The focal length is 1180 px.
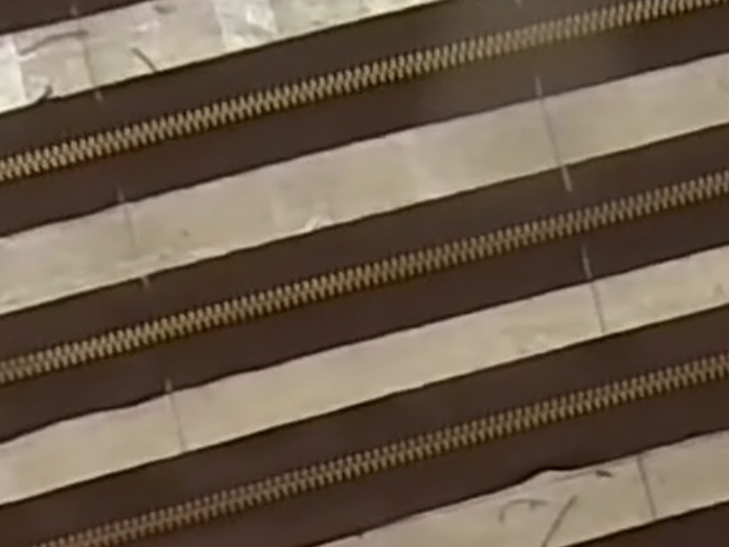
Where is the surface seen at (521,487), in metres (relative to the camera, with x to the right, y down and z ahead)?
(0.042, 0.058, 0.313)

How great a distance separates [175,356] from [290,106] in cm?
7.5

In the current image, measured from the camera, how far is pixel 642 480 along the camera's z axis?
31.0 centimetres

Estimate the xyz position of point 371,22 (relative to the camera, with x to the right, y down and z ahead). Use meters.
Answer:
(0.002, -0.068, 0.330)

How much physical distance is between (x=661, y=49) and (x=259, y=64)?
0.362ft

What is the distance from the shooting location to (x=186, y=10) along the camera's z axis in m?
0.335

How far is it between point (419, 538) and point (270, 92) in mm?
128

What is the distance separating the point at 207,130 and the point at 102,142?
0.028 metres

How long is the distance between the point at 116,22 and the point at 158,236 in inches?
2.35

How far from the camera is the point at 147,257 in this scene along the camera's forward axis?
0.326 meters

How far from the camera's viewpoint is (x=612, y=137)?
32.2 cm

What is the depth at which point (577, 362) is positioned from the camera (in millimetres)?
316

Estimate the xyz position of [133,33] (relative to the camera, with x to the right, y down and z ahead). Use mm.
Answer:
(-62, -65, 334)

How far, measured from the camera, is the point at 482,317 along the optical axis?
12.58 inches

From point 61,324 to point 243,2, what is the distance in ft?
0.330

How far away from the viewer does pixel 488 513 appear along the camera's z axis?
31.2 centimetres

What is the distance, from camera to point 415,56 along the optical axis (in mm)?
328

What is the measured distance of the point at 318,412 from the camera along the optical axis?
1.051 feet
